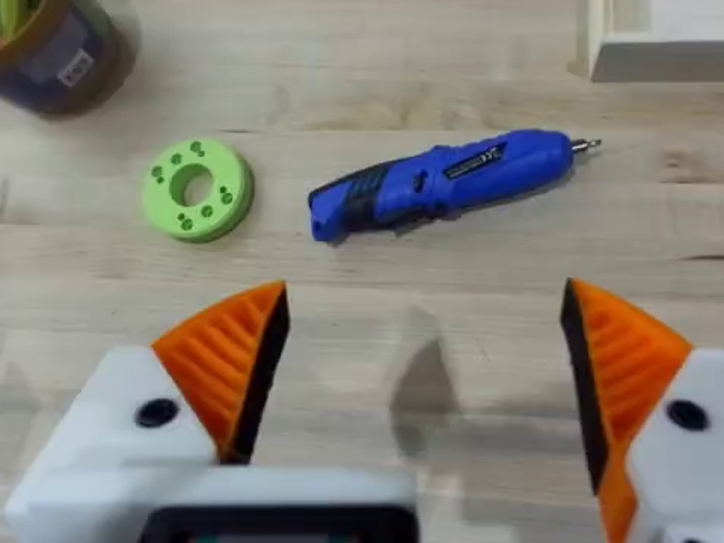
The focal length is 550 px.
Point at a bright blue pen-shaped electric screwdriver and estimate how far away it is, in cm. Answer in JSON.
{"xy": [423, 187], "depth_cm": 40.6}
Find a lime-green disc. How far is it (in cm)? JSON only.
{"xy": [201, 220], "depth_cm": 44.3}
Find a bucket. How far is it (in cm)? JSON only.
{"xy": [47, 70], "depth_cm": 45.4}
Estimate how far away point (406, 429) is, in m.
0.403
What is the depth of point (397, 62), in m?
0.479
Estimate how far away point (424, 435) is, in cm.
40.1
